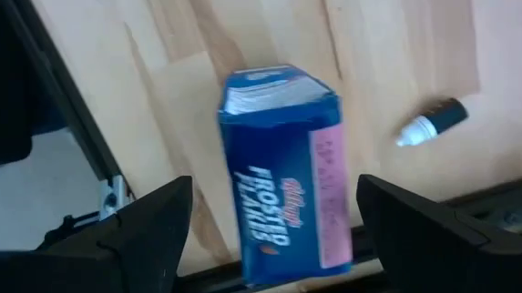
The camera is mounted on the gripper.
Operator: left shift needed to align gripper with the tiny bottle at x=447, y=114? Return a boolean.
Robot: False
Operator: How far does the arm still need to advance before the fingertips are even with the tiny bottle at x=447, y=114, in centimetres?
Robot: 10.0cm.
